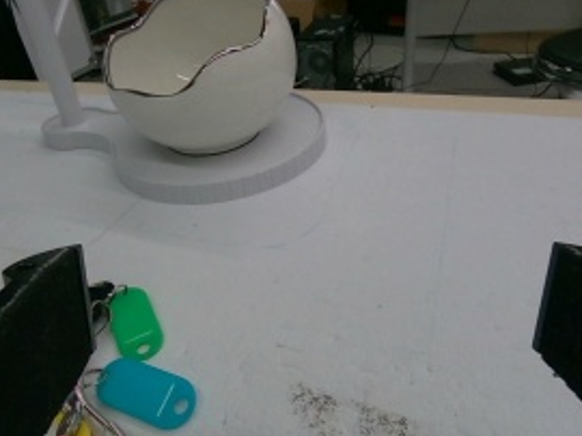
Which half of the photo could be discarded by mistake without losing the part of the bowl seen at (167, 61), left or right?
Right
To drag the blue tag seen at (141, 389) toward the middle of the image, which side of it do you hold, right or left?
Right
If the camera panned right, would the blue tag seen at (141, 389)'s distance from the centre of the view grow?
Yes
